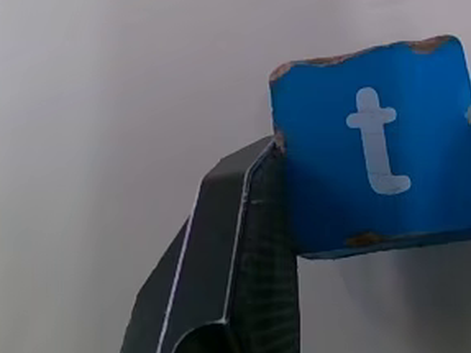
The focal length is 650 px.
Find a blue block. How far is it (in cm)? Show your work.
Location: (373, 128)
Edges: (364, 51), (394, 247)
Size in the image = √((394 - 364)² + (247 - 51)²) = 198 px
True size ≈ 3.2 cm
Distance = focal length × true size / size in the image = 650 × 3.2 / 198 = 10.5 cm
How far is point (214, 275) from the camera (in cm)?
6.9
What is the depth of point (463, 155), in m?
0.098
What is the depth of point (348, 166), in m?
0.099
